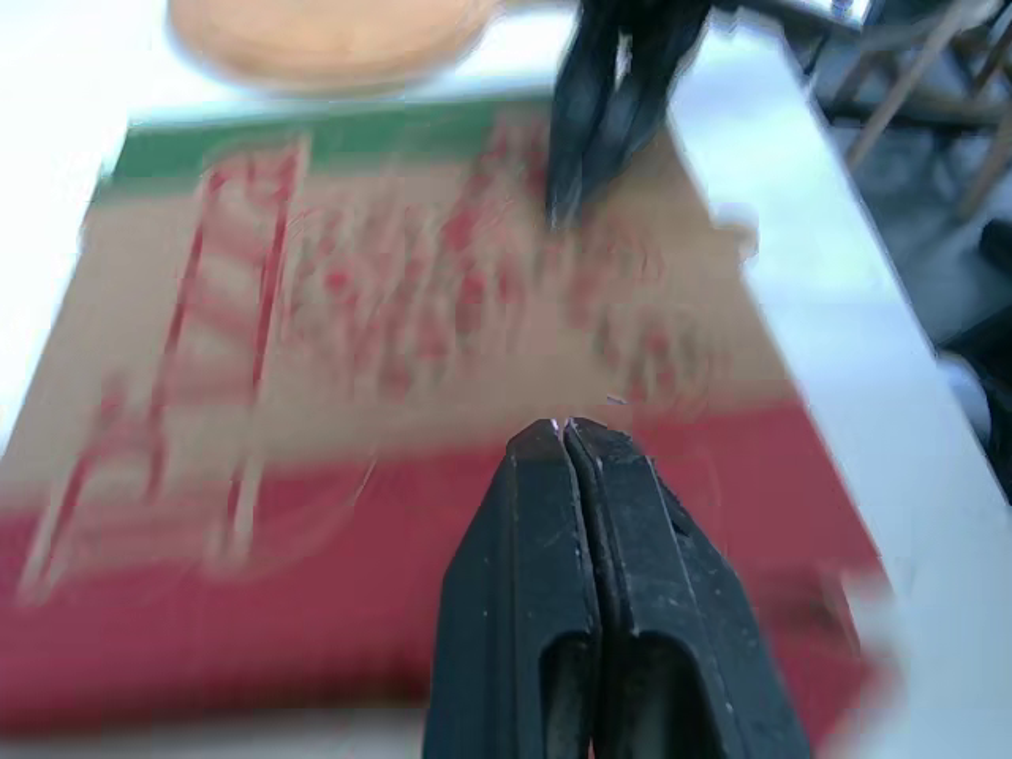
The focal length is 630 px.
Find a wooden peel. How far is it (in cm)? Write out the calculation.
Position in the image: (307, 46)
Opposite edges: (185, 45), (465, 45)
Span in the image = 465 - 185 = 280 px
True span ≈ 16.5 cm
Distance from the camera = focal length × true span / span in the image = 630 × 16.5 / 280 = 37.1 cm
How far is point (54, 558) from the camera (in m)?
0.129
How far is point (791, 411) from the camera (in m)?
0.148
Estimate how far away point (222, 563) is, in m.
0.124
